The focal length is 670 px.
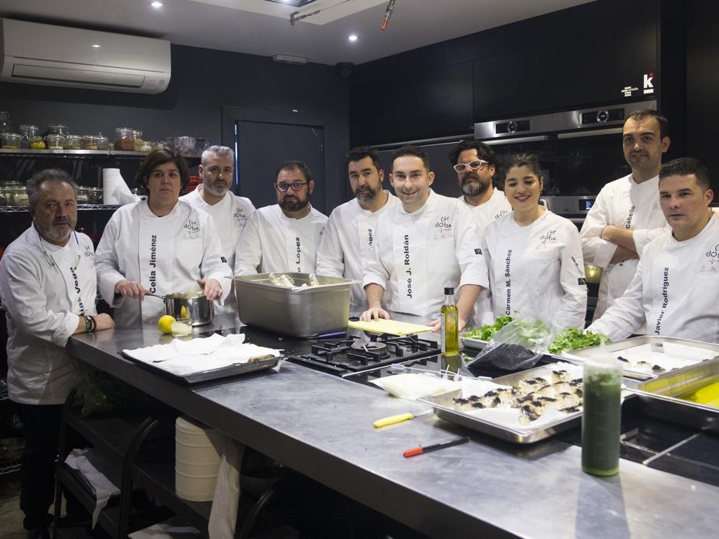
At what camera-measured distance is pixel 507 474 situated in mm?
1248

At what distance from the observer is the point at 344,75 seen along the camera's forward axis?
625 cm

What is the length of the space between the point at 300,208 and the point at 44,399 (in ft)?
5.96

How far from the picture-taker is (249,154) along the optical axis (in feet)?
19.2

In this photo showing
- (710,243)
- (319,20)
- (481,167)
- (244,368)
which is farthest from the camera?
(481,167)

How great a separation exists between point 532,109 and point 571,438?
3.64m

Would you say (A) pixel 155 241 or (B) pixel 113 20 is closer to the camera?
(A) pixel 155 241

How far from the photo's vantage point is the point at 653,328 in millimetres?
2585

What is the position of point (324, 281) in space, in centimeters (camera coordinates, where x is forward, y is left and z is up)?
(282, 15, -5)

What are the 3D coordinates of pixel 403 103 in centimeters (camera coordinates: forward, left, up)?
(575, -38, 143)

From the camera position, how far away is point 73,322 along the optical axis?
9.28ft

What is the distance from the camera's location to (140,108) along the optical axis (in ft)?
17.4

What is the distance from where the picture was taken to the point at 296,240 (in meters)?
4.13

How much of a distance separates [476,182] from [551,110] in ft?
3.37

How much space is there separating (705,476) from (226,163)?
141 inches

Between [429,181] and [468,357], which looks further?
[429,181]

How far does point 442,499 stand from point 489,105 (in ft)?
14.0

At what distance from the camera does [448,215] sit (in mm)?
3487

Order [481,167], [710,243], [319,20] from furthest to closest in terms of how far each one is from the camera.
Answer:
[481,167] > [319,20] > [710,243]

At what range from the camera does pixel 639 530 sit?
1.02 m

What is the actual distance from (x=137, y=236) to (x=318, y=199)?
295 centimetres

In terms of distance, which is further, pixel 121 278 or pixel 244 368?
pixel 121 278

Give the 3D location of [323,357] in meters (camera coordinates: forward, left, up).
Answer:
(2.20, 0.12, -0.29)
